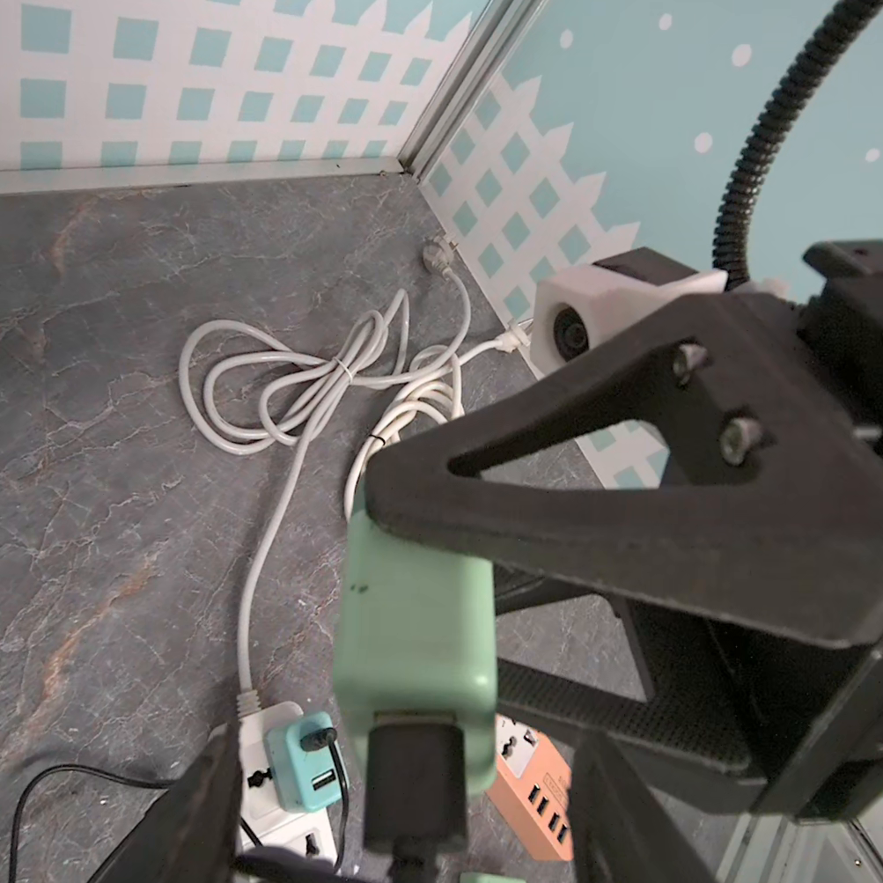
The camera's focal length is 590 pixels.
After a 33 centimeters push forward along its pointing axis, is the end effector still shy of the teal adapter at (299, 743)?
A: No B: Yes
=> A
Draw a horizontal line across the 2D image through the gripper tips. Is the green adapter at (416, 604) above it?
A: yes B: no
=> A
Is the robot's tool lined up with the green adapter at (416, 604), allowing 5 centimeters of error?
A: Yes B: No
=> A
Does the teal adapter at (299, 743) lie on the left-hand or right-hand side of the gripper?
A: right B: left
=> B
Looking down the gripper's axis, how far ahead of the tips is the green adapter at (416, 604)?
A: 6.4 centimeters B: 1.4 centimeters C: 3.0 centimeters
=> B
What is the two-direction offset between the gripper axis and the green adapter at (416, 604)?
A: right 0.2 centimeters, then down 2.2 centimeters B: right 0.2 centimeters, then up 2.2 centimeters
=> B
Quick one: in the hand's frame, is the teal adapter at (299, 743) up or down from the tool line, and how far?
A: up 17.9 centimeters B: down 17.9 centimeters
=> B
